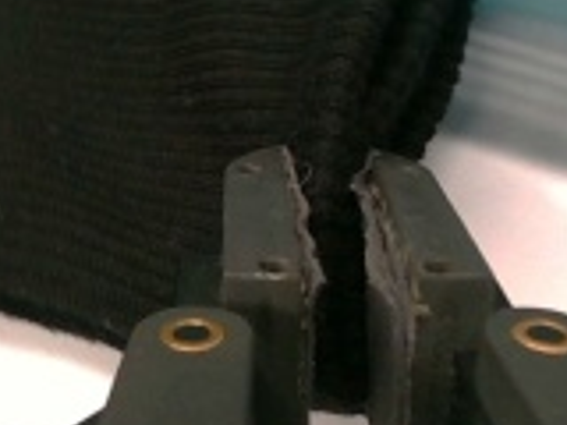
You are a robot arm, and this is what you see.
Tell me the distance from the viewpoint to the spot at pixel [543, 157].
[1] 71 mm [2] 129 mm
[2] 129 mm
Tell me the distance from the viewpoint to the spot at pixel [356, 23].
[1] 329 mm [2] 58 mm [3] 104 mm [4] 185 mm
[3] 104 mm
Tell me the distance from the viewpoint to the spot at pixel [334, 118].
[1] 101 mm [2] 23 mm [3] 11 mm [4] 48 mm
[1] 101 mm
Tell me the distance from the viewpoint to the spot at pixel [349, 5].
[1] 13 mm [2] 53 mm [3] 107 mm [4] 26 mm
[3] 107 mm
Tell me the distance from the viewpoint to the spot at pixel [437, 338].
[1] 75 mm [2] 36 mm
[1] 75 mm
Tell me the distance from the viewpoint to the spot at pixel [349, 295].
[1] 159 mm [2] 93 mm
[2] 93 mm
